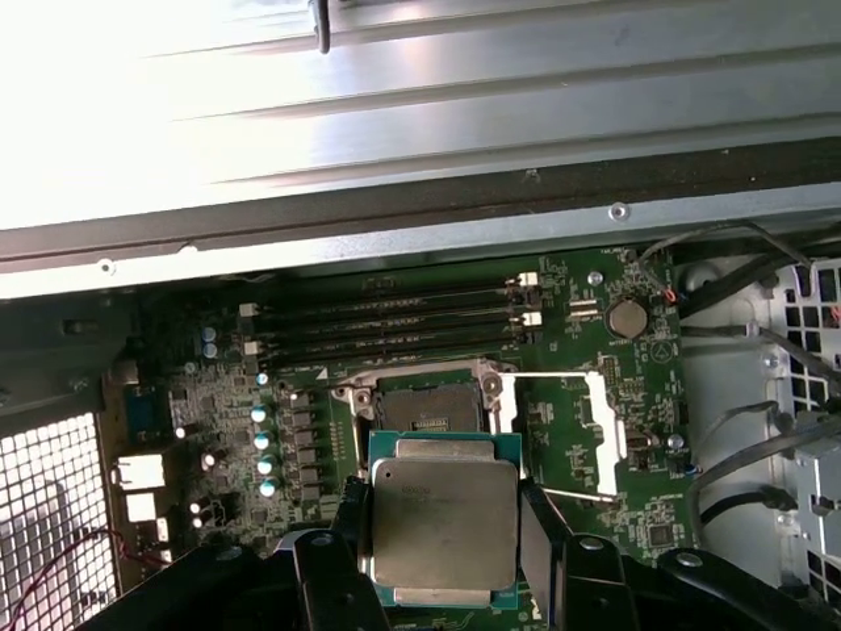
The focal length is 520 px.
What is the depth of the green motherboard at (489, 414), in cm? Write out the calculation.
Actual size ~ 28.1 cm
Endpoints: (186, 437), (683, 401)
Size in the image = sqrt((683 - 186)**2 + (437 - 401)**2) = 498 px
Depth = focal length * actual size / size in the image = 520 * 28.1 / 498 = 29.3 cm
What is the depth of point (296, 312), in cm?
29.2
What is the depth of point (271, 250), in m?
0.14
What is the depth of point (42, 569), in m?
0.21
